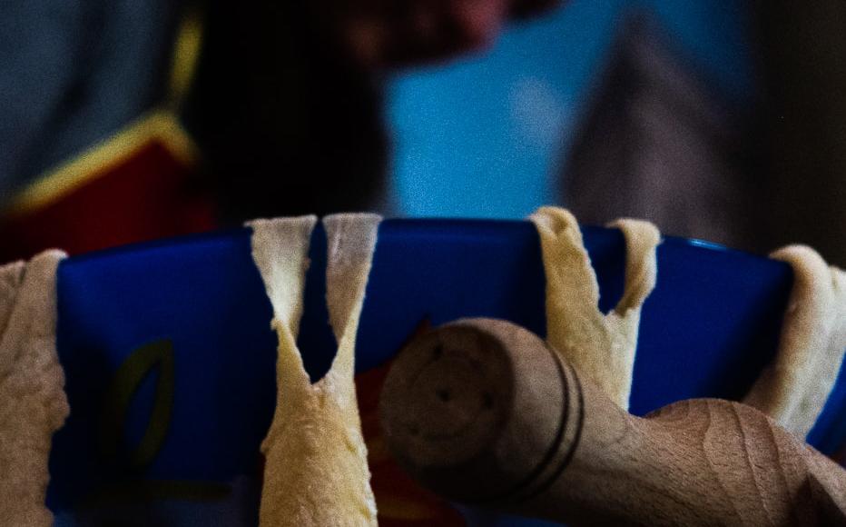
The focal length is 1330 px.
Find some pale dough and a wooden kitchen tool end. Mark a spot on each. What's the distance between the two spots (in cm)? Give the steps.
Pale dough: pixel (581, 300), depth ~ 38.8 cm
Wooden kitchen tool end: pixel (480, 412), depth ~ 28.2 cm
Difference across the image ~ 4.0 cm
Depth difference = 38.8 - 28.2 = 10.6 cm
Straight-line distance = sqrt(difference across the image**2 + depth difference**2) = sqrt(4.0**2 + 10.6**2) = 11.3 cm
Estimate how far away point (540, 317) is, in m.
0.394
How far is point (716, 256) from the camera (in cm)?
40.1
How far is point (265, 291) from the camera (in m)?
0.389
